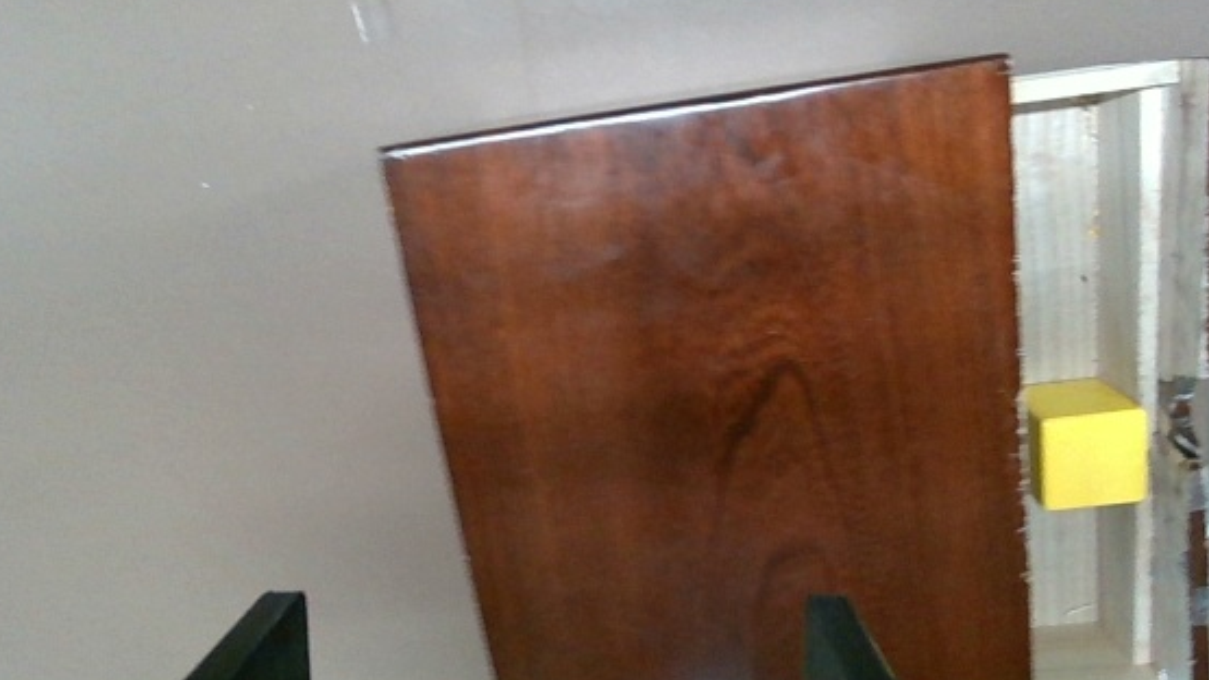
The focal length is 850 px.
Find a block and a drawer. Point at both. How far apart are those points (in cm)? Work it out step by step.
Block: at (1083, 443), depth ≈ 40.5 cm
Drawer: at (1103, 197), depth ≈ 41.5 cm
Gap across the image ≈ 12.1 cm
Depth gap = 41.5 - 40.5 = 1.0 cm
Straight-line distance = √(gap across the image² + depth gap²) = √(12.1² + 1.0²) = 12.1 cm
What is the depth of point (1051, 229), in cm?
42.7
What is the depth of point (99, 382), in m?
0.619
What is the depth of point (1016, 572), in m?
0.378
